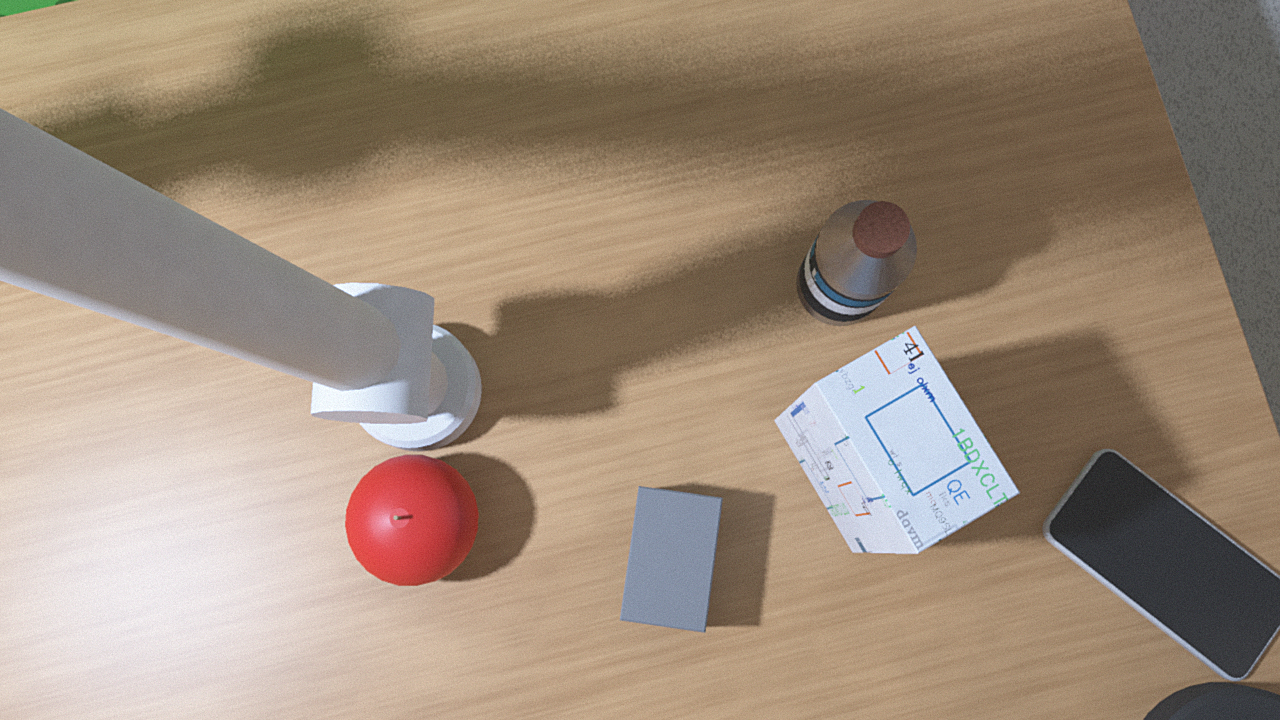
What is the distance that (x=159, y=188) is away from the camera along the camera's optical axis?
745 millimetres

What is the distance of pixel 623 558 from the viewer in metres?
0.703

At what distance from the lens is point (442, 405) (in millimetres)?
685

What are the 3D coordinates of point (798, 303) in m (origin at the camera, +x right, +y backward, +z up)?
(0.108, -0.733, 0.039)

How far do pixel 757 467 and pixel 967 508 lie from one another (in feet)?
0.625

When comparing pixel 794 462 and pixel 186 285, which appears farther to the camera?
pixel 794 462

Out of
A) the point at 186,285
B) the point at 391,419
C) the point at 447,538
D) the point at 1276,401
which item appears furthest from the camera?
the point at 1276,401

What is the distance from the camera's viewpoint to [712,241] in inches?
29.15

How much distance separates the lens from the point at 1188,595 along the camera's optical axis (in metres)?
0.692

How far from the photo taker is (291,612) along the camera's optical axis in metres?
0.696

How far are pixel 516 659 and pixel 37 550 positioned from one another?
12.69 inches

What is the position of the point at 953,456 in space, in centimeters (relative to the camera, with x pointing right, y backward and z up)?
(16.0, -54.9, -4.9)

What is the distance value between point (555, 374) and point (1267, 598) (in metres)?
0.485

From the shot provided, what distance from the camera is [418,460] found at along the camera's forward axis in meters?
0.658

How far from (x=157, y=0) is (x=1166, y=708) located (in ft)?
2.729

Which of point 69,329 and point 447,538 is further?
point 69,329

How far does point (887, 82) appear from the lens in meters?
0.761
